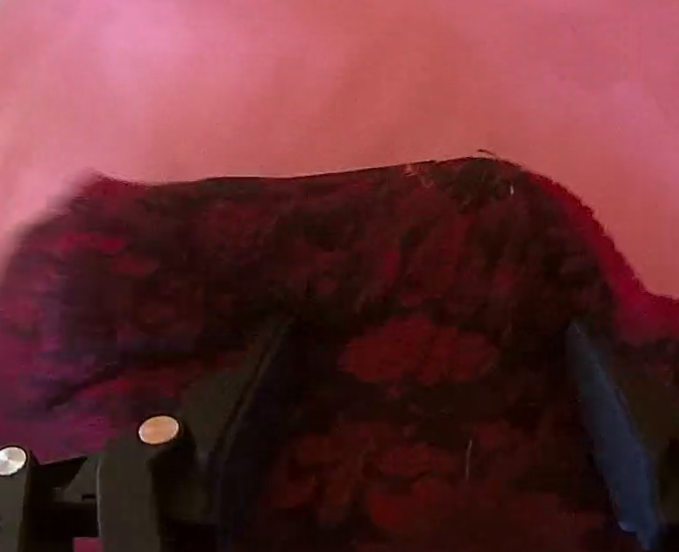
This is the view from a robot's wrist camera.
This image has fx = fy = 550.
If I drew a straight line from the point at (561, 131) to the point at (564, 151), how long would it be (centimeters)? Approximately 1.2 centimeters.
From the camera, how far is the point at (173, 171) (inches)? Around 11.8 inches.
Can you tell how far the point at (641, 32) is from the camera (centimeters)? I'd estimate 24.7 centimeters.
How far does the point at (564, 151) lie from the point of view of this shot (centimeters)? Roughly 22.7 centimeters from the viewpoint.
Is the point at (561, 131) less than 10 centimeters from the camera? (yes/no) No
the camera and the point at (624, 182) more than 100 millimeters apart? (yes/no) Yes
